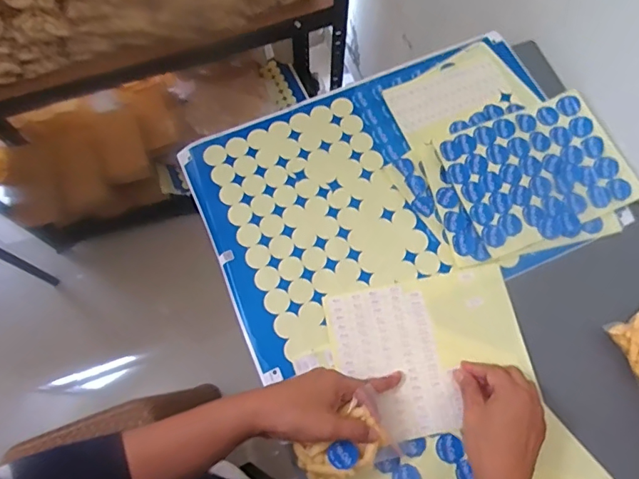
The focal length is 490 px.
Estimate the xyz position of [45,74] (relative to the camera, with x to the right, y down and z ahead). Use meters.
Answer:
(-0.501, -0.301, 0.896)

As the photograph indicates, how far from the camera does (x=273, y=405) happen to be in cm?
43.1

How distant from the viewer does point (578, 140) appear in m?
0.62

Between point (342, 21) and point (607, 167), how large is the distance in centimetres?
60.9

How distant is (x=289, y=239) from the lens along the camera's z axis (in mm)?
588

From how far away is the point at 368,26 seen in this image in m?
1.31

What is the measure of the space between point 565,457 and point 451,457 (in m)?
0.12

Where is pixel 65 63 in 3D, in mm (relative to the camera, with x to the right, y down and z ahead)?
(-467, -325, 903)

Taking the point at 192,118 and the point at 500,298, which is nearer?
the point at 500,298

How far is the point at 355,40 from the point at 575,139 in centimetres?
94.5

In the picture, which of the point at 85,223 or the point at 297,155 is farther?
the point at 85,223

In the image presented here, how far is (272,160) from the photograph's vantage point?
0.62 meters

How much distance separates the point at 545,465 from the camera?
1.658 feet

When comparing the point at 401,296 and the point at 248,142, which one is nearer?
the point at 401,296

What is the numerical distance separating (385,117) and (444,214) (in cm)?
15.5

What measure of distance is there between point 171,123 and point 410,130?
813 millimetres

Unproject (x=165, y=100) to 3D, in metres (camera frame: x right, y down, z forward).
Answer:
(-0.456, -0.414, 1.456)

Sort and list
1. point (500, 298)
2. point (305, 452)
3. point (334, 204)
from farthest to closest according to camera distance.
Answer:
1. point (334, 204)
2. point (500, 298)
3. point (305, 452)

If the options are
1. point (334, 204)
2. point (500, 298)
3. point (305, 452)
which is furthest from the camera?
point (334, 204)

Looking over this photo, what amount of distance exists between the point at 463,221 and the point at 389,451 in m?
0.27

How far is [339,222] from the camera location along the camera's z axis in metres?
0.59

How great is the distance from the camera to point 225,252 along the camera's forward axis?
1.901ft

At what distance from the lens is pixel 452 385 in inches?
20.56
